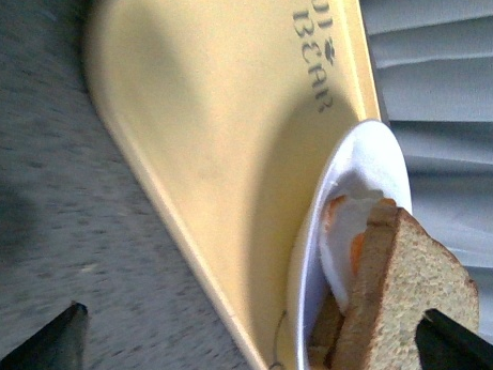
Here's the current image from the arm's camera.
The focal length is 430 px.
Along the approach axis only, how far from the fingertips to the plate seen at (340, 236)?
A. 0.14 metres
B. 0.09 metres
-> A
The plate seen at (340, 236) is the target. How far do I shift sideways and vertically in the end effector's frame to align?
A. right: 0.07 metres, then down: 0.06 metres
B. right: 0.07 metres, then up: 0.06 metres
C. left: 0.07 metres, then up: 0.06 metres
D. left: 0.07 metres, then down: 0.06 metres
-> A
